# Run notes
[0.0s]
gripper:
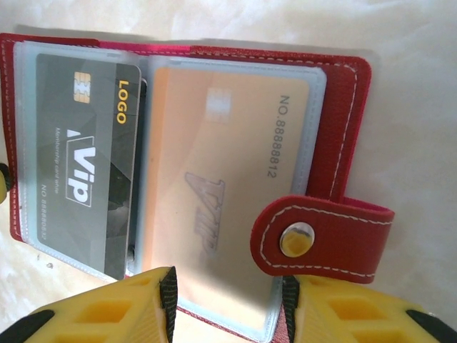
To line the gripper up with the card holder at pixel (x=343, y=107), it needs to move 3.3 centimetres to the right.
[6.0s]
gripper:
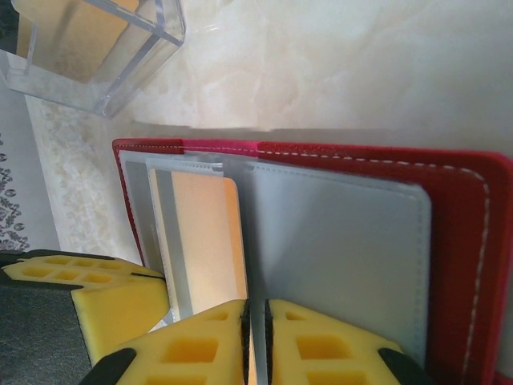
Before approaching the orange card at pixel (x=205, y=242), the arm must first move 1.9 centimetres to the left and 1.0 centimetres up.
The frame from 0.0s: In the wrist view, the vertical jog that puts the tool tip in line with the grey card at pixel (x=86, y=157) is 2.8 centimetres up.
